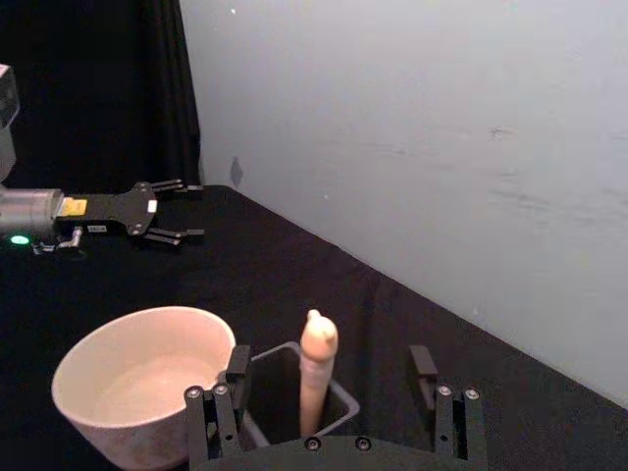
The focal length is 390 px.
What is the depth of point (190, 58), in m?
0.947
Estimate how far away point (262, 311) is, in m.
0.475
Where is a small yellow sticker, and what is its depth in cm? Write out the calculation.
Location: (73, 206)
Endpoints: (62, 207), (86, 207)
Size in the image = 86 - 62 = 24 px
Physical size: about 2.4 cm
Distance = focal length * physical size / size in the image = 390 * 2.4 / 24 = 39.0 cm
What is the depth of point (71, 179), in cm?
91.7
